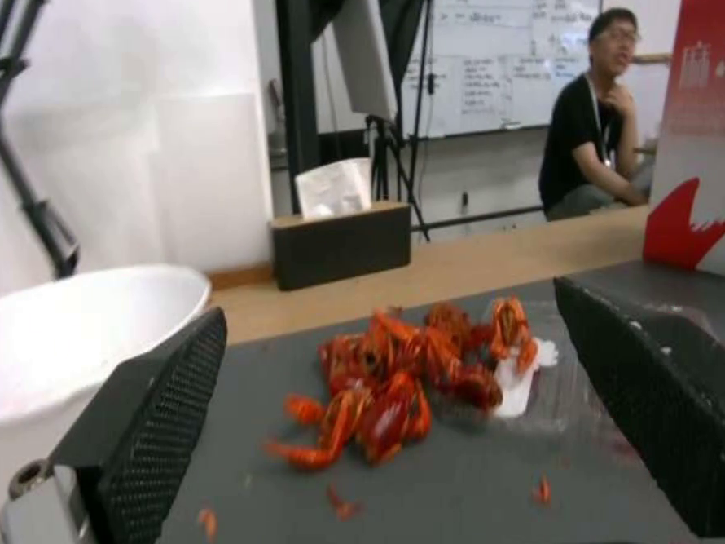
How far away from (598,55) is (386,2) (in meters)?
1.17

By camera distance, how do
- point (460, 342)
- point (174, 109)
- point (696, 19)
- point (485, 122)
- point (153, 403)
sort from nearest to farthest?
1. point (153, 403)
2. point (460, 342)
3. point (696, 19)
4. point (174, 109)
5. point (485, 122)

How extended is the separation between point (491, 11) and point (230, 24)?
2373 millimetres

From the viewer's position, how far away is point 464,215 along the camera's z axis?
3.04m

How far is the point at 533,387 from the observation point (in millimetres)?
353

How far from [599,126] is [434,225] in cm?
125.2

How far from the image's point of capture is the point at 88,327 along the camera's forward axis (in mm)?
395

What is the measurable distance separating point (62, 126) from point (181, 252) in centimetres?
22.5

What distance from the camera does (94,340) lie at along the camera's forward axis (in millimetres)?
395

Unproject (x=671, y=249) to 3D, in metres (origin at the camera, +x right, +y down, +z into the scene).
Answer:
(0.434, -0.024, 0.559)

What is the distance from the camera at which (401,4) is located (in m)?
1.32

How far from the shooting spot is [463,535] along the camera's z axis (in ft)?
0.82

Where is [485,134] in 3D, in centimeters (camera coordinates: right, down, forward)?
(86.0, -72.1, 279.2)

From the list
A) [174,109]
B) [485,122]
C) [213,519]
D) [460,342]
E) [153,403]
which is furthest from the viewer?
[485,122]

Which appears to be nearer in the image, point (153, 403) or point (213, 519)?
point (153, 403)

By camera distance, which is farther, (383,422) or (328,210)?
(328,210)

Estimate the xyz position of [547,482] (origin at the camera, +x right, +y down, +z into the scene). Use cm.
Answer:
(12.8, 10.9, 27.5)

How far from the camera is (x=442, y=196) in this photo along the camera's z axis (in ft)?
9.73

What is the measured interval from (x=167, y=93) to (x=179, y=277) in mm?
342

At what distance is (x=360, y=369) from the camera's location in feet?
1.19

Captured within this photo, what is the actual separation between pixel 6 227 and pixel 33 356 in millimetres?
372

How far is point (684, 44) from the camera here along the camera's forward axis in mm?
514

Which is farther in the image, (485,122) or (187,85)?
(485,122)
